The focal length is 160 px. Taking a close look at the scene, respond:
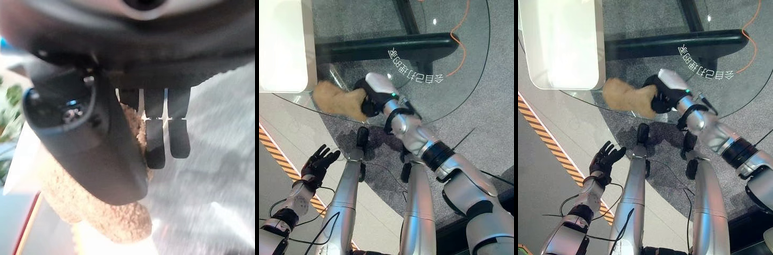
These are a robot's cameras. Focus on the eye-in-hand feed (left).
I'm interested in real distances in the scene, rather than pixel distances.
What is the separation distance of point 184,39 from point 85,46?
0.097ft

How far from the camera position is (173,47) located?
0.05 metres

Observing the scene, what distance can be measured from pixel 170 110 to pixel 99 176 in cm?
6.7

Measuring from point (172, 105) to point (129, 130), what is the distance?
0.04m

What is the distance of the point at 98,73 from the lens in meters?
0.06

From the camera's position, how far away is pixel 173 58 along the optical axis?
2.17 inches

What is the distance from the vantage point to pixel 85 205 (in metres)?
0.11

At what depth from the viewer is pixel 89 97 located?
6.2 cm

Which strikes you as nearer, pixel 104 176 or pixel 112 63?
pixel 112 63

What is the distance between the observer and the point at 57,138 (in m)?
0.06

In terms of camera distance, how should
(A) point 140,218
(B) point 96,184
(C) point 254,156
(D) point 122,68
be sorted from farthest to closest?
(C) point 254,156
(A) point 140,218
(B) point 96,184
(D) point 122,68

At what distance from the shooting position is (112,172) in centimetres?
8.0

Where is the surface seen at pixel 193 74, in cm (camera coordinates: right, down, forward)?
(2.8, -2.2, 6.5)

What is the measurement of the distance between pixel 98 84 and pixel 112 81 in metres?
0.01

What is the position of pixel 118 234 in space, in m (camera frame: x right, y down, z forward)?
(-0.006, 0.072, 0.107)

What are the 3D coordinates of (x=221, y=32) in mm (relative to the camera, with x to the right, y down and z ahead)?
(27, -27, 45)

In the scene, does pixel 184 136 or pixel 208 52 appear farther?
pixel 184 136

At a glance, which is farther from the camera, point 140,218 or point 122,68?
point 140,218

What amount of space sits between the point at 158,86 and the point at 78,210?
0.10 metres

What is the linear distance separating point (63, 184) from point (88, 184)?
35 millimetres

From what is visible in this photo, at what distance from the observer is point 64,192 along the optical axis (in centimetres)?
11.2

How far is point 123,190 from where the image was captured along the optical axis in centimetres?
9.3

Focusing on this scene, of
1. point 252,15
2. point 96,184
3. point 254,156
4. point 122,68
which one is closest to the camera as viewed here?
point 252,15
